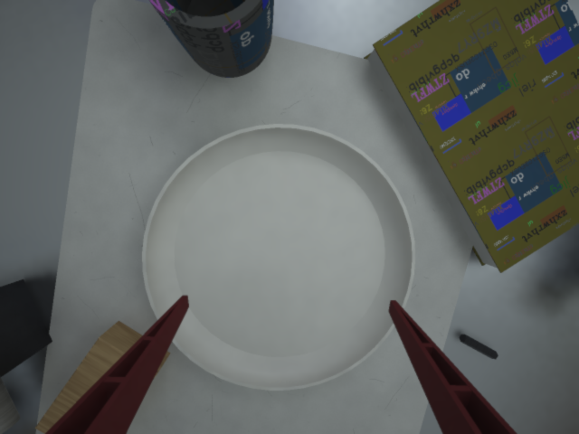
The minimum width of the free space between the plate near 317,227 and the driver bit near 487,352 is 6.8 centimeters.
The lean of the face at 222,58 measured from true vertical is 2 deg.
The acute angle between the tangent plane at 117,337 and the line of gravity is 0 deg.
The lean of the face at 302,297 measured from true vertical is 90 deg.
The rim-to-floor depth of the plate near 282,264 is 1.5 centimeters.
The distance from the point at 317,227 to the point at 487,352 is 16.9 centimeters.
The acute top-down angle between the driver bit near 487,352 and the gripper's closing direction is 28 deg.
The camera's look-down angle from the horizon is 83 deg.
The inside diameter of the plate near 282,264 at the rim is 17.8 centimeters.
